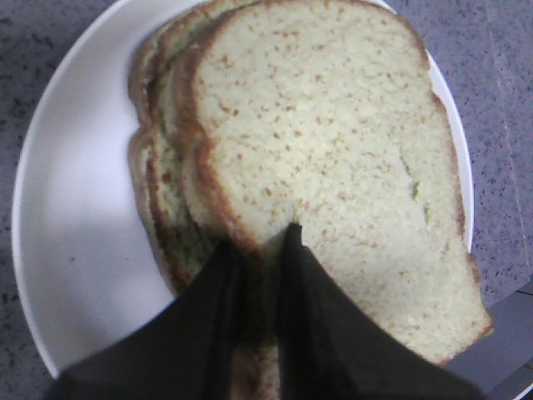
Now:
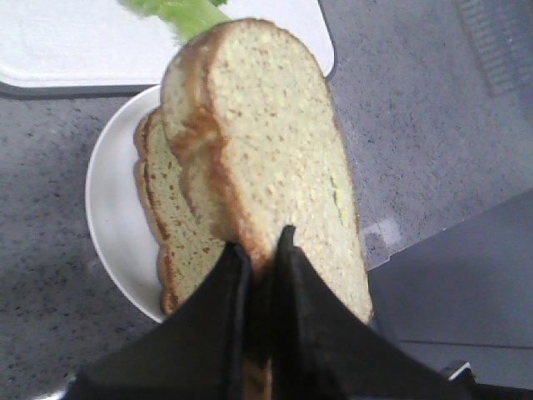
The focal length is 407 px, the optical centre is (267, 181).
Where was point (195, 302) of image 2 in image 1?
on the gripper
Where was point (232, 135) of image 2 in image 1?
moved
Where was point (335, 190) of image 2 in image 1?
moved
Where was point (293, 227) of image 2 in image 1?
moved
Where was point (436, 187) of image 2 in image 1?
out of view
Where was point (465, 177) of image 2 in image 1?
out of view
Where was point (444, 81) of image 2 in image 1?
out of view
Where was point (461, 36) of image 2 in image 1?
out of view
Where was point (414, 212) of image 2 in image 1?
out of view
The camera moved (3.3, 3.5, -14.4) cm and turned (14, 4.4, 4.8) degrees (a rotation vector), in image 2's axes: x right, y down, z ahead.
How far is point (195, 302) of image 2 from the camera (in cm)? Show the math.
Same point in image 1: it moves with the camera, so can't triangulate
Estimated depth: about 8.5 cm
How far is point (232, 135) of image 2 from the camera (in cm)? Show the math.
Same point in image 1: it moved, so can't triangulate
Estimated depth: about 11.1 cm
